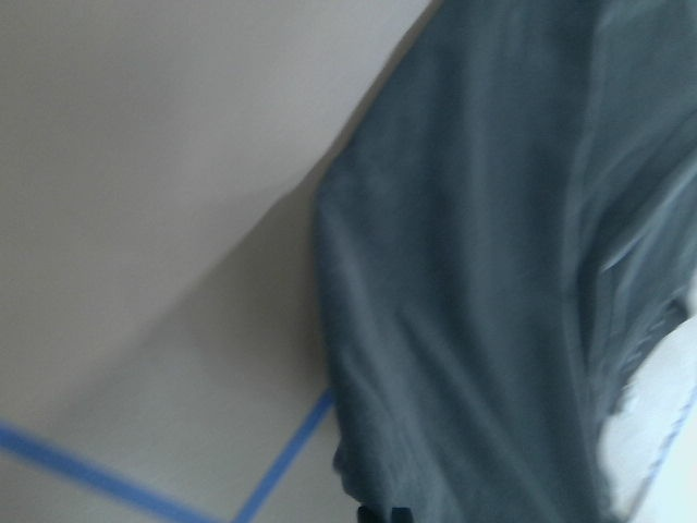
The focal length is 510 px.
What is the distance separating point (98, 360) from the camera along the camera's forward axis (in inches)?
8.66

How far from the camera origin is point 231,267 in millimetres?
243

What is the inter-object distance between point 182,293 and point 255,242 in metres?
0.042

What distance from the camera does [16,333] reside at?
0.665ft

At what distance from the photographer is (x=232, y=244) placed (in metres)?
0.242

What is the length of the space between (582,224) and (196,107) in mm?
257

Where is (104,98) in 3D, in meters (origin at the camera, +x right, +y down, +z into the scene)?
(-0.100, -0.067, 0.205)

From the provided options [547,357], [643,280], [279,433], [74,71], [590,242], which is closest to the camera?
[74,71]

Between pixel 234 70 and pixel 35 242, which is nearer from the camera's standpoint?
pixel 35 242

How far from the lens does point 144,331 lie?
0.228 m

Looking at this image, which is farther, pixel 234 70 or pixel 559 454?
pixel 559 454

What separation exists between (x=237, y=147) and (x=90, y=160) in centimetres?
6.2

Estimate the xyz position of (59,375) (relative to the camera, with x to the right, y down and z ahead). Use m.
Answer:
(-0.122, 0.047, 0.213)

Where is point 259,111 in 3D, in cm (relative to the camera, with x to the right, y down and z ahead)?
(-4.2, -7.2, 23.8)

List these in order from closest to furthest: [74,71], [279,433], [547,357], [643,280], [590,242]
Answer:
1. [74,71]
2. [279,433]
3. [547,357]
4. [590,242]
5. [643,280]

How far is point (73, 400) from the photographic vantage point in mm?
217

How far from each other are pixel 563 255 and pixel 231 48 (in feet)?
0.756

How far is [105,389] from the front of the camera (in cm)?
22.3

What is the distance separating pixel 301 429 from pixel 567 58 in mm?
271

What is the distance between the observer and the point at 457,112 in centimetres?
27.6

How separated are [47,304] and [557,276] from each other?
28.1 cm

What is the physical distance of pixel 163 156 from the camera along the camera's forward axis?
0.724ft
